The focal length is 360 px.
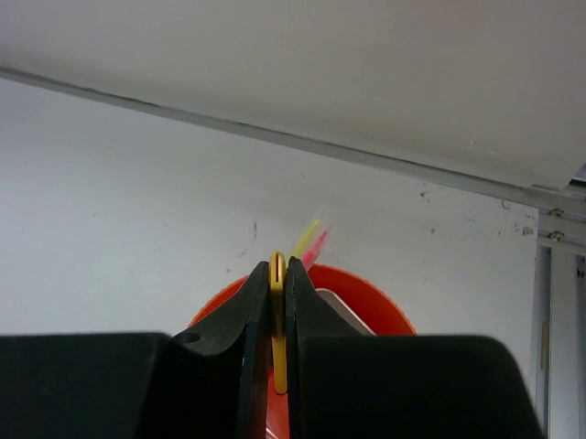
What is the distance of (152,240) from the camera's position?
1.222 ft

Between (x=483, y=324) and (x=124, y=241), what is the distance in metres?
0.350

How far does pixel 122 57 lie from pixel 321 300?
19.61 inches

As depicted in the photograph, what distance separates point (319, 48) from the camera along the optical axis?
0.351m

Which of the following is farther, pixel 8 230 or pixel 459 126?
pixel 8 230

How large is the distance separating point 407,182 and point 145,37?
1.148ft

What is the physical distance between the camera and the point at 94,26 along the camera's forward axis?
443 millimetres

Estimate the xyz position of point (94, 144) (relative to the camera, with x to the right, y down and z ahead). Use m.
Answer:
(-0.259, -0.101, 0.464)

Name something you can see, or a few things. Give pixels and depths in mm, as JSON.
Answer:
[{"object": "metal rail", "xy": [558, 229], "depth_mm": 357}, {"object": "cup", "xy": [372, 291], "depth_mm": 228}, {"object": "thin yellow stick", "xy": [277, 311], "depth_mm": 119}]

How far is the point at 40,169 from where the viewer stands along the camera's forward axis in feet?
1.460

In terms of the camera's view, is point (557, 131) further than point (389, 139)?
No

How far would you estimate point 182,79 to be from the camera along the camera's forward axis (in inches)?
18.06

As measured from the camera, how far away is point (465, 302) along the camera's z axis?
0.312 metres

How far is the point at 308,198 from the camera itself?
38.9 cm

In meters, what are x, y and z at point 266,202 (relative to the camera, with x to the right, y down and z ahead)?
(-0.030, -0.021, 0.390)

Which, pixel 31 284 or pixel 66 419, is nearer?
pixel 66 419

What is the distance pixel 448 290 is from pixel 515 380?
31.5cm

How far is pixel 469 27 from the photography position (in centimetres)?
28.5
